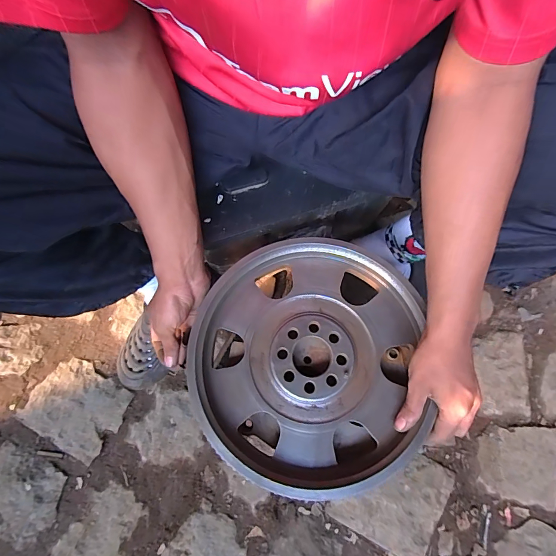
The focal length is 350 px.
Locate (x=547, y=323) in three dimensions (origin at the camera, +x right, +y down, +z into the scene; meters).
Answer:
(0.572, 0.097, 0.746)

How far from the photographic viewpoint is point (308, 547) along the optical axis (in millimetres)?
656

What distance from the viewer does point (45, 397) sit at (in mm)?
691

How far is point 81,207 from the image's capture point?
380 millimetres

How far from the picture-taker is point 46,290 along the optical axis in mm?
449

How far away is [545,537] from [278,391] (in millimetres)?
642

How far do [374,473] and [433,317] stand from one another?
7.44 inches

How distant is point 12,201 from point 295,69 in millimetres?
287

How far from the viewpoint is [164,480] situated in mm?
678

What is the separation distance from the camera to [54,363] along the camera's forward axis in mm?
715

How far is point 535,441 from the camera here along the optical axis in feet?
2.248

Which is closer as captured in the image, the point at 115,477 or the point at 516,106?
the point at 516,106

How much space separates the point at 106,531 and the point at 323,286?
0.618 meters

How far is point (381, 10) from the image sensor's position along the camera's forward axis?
240 mm

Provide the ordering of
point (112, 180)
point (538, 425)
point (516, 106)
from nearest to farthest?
1. point (516, 106)
2. point (112, 180)
3. point (538, 425)

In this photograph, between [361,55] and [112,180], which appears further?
[112,180]

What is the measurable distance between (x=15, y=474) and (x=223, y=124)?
72.9 cm

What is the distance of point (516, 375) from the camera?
713mm

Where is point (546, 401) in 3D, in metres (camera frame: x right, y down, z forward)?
(0.539, 0.248, 0.708)

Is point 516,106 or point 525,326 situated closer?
point 516,106

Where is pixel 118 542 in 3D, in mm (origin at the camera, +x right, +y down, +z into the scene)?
(-296, 489, 650)

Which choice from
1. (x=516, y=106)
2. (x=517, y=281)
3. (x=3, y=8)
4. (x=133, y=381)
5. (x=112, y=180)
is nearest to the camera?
(x=3, y=8)

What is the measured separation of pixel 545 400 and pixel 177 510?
0.756 meters
